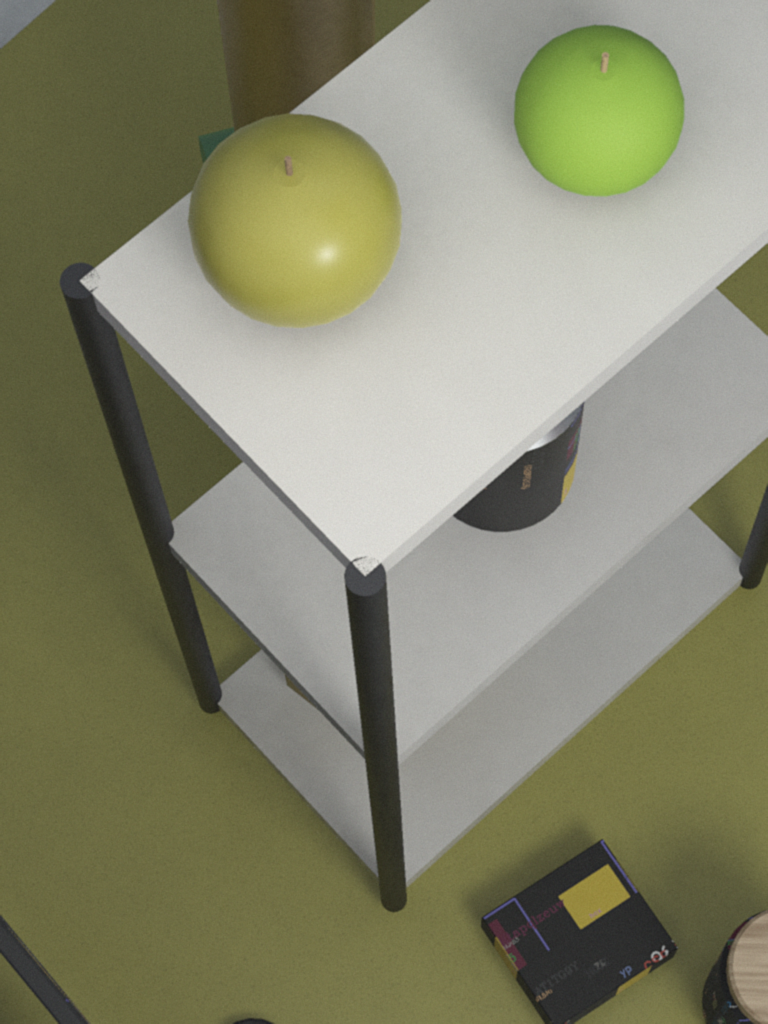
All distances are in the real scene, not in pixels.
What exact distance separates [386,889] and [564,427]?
376 mm

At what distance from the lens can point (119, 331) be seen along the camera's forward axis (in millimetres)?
934

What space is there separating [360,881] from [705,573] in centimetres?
28.0

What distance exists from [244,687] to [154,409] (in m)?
0.20

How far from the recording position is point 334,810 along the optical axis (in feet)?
4.66

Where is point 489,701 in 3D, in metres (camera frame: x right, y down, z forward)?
(0.063, 0.113, 1.442)

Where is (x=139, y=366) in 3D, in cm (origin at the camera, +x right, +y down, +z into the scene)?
(-15.6, -9.3, 154.2)

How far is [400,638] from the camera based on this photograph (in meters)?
1.17

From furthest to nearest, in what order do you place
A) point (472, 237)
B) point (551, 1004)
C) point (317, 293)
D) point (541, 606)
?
point (551, 1004) > point (541, 606) > point (472, 237) > point (317, 293)

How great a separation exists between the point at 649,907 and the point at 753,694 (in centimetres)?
15.5

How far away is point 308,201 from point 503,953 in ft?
2.11

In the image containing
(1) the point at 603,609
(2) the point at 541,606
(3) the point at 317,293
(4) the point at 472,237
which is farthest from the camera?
(1) the point at 603,609

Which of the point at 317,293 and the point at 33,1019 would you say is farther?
the point at 33,1019

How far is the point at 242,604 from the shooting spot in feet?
3.85

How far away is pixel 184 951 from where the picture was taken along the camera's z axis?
1408mm

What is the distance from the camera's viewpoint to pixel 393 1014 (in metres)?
1.39

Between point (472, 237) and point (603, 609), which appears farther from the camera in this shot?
point (603, 609)

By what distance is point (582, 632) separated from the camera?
1456 millimetres

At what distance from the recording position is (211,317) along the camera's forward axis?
3.024 feet

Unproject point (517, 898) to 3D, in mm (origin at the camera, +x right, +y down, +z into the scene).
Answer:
(76, 221, 1384)

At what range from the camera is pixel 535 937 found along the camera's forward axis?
54.18 inches

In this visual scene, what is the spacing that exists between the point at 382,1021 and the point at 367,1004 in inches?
0.51
